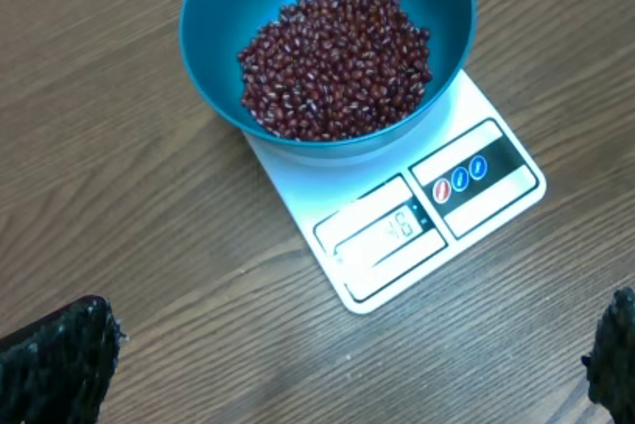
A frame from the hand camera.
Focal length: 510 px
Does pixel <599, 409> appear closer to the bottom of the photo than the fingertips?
yes
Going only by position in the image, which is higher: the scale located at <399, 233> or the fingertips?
the scale located at <399, 233>
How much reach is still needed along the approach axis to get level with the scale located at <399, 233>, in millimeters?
193 mm
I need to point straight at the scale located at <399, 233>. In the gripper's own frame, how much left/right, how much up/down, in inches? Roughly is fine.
1 in right / 5 in down
